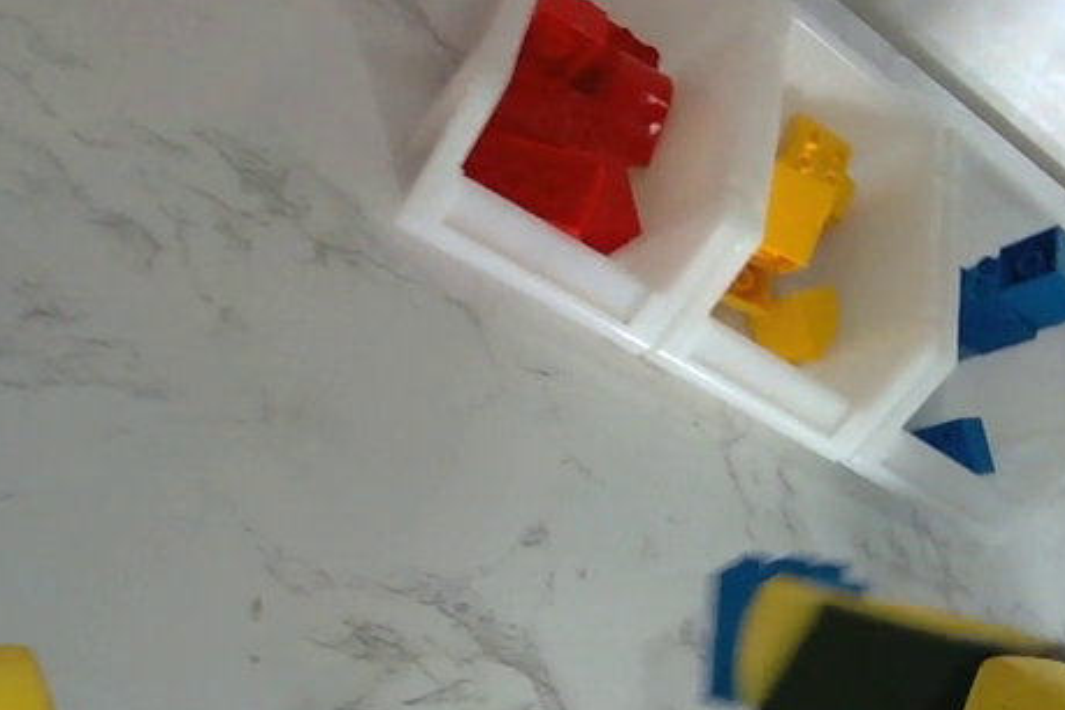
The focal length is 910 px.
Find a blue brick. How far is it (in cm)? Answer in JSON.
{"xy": [1049, 274], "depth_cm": 44.7}
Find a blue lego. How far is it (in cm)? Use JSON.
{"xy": [961, 442], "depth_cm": 48.2}
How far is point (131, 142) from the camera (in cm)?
32.7
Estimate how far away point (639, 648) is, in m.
0.38
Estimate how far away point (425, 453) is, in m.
0.35
